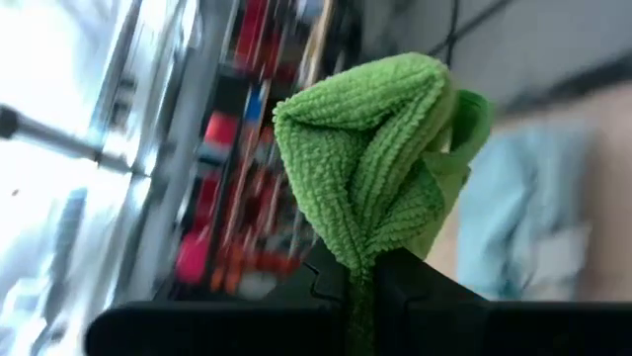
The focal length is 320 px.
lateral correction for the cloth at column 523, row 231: 18.4 centimeters right
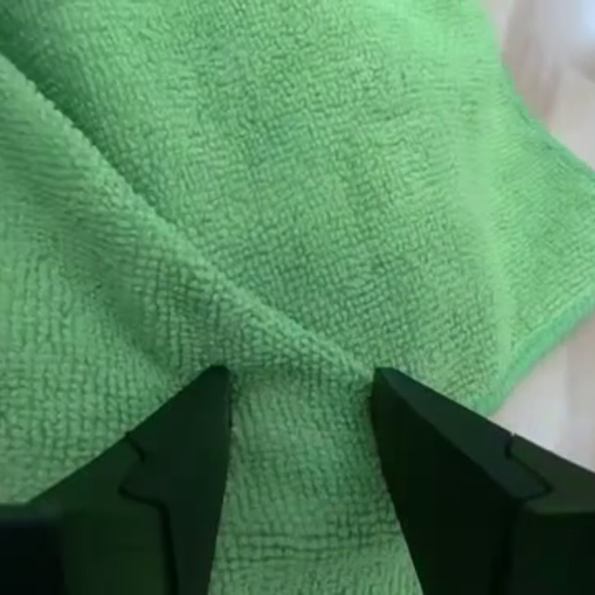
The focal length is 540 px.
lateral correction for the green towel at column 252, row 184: 1.1 centimeters left
